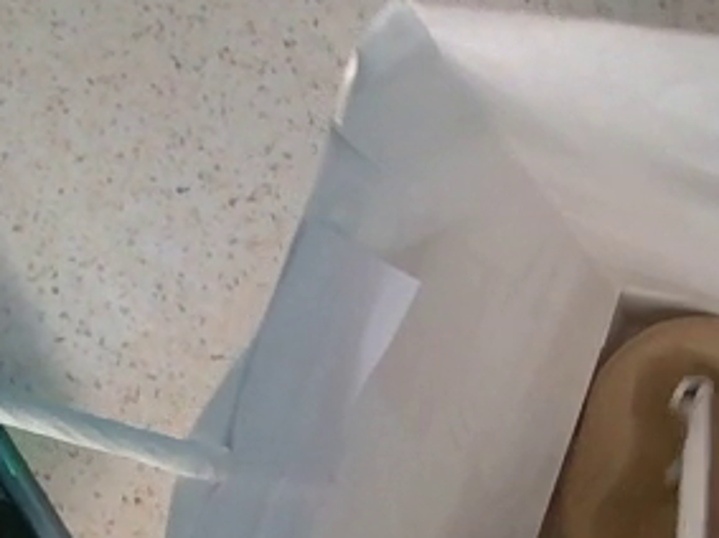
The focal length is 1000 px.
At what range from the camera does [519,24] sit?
0.131 meters

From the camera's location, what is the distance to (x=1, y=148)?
0.497 meters

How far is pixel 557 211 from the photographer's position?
223 millimetres

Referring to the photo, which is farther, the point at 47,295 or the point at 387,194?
the point at 47,295

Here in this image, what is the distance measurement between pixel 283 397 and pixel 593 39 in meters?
0.069

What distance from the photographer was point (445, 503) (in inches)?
9.31

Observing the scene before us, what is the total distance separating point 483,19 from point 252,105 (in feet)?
1.072

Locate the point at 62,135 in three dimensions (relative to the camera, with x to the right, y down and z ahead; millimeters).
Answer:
(-138, -61, 485)

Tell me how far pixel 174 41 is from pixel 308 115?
79 millimetres

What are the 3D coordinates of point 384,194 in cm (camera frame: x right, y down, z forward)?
(0.4, -1.1, 15.4)

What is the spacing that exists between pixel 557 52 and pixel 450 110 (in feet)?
0.078

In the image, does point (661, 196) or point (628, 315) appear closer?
point (661, 196)

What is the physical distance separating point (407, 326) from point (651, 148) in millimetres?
58

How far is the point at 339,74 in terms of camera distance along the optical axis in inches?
17.25

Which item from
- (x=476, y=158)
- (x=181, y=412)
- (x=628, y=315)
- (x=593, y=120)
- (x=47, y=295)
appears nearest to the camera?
(x=593, y=120)

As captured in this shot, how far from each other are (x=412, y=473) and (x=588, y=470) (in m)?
0.135

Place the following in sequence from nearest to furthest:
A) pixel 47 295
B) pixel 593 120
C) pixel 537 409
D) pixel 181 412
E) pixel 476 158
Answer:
pixel 593 120 < pixel 476 158 < pixel 537 409 < pixel 181 412 < pixel 47 295

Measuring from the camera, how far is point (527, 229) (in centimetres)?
21.4

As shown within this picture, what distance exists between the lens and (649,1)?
0.395m

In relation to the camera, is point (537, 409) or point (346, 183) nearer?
point (346, 183)

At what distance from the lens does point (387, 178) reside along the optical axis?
5.99 inches

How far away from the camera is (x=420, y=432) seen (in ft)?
0.685

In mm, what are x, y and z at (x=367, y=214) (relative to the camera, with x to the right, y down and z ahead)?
(1, -8, 153)
